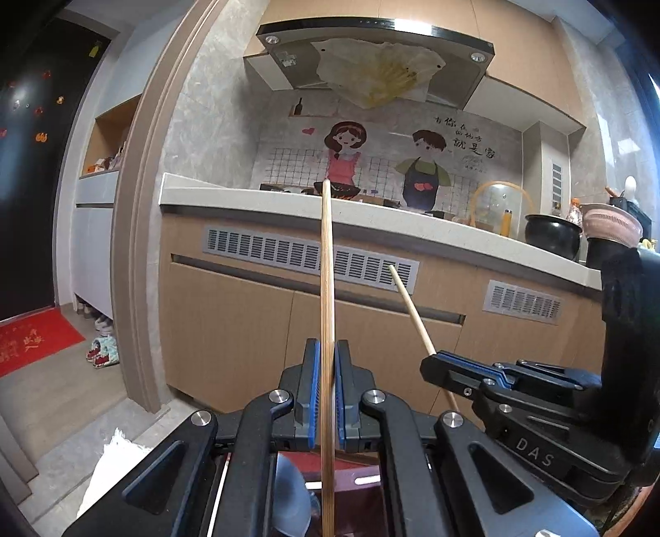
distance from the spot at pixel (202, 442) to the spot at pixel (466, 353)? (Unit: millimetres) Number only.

674

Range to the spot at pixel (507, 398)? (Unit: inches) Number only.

3.6

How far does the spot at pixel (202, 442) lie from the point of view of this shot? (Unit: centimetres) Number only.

5.4

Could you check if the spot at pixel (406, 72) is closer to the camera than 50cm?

No.

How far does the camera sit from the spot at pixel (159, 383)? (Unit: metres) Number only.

0.777

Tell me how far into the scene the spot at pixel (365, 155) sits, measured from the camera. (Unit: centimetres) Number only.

108.5

